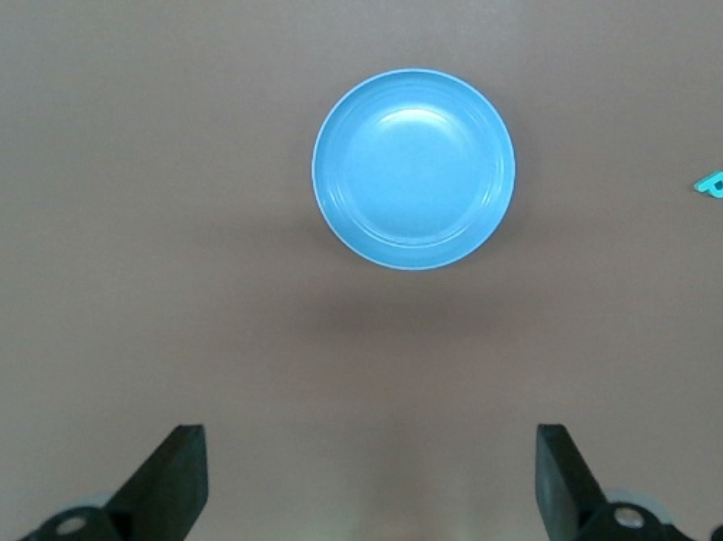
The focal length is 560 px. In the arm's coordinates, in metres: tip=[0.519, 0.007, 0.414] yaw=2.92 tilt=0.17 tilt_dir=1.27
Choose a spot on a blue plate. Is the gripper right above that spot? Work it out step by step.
Blue plate: pixel (412, 168)
Spot straight below the gripper: (403, 182)
Error right in the image ≈ 0.009 m
Error up in the image ≈ 0.015 m
Image right, in the arm's axes = (cos(yaw), sin(yaw)) = (cos(2.92), sin(2.92)) = (-0.976, 0.220)
Image up, in the arm's axes = (-sin(yaw), cos(yaw)) = (-0.220, -0.976)
Move = error right * image right + error up * image up = 0.009 * (-0.976, 0.220) + 0.015 * (-0.220, -0.976) = (-0.012, -0.013) m
Target = tip + move = (0.519, 0.007) + (-0.012, -0.013) = (0.507, -0.006) m
Length of the move = sqrt((-0.012)^2 + (-0.013)^2) = 0.018 m
Lined up (within 0.02 m)? 0.018 < 0.02, so yes
